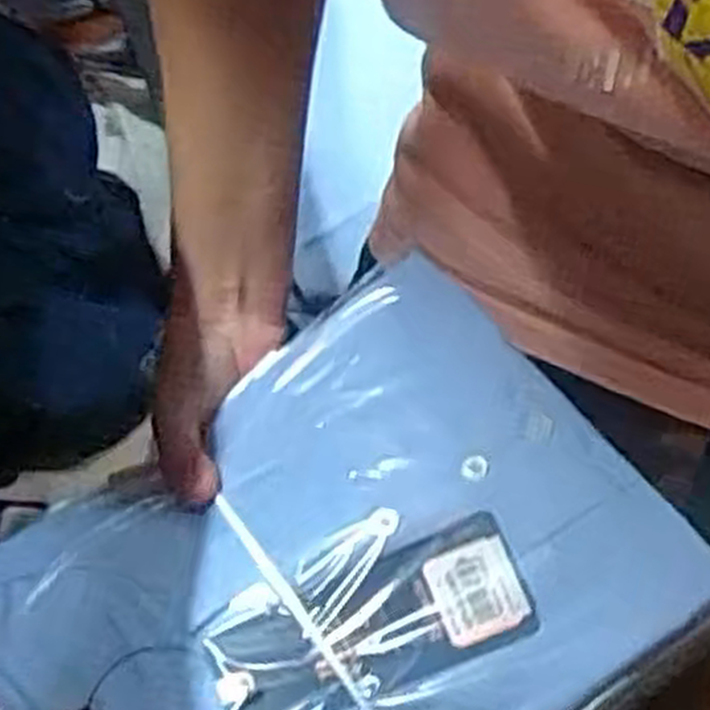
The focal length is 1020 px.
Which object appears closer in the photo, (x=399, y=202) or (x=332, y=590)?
(x=332, y=590)

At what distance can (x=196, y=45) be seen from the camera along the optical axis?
1.509ft

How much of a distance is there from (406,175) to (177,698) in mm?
296

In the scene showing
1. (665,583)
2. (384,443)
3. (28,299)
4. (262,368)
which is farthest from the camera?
(28,299)

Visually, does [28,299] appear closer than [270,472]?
No

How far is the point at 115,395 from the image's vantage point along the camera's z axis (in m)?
0.929

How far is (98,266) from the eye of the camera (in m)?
0.929

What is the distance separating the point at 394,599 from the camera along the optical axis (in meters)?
0.378

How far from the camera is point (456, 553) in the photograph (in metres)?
0.383

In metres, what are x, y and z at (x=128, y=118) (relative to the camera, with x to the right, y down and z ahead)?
(-0.179, -0.185, 0.876)

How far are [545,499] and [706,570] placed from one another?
0.220ft

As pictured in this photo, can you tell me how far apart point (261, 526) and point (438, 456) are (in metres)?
0.076

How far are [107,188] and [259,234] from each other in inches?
18.89

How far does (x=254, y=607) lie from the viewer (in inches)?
15.13

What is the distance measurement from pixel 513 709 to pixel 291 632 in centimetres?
8.8

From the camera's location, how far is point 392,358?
0.439 meters

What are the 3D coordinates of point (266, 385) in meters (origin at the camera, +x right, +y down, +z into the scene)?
(-0.039, 0.015, 0.463)

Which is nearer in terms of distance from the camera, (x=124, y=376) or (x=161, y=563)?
(x=161, y=563)

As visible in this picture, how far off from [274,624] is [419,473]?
0.081 metres

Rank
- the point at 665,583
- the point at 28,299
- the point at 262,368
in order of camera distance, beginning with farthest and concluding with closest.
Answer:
the point at 28,299
the point at 262,368
the point at 665,583

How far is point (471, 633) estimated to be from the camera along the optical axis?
372 mm

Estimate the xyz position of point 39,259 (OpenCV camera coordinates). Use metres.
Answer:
(-0.264, -0.076, 0.906)

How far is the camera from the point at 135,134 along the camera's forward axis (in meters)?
0.875
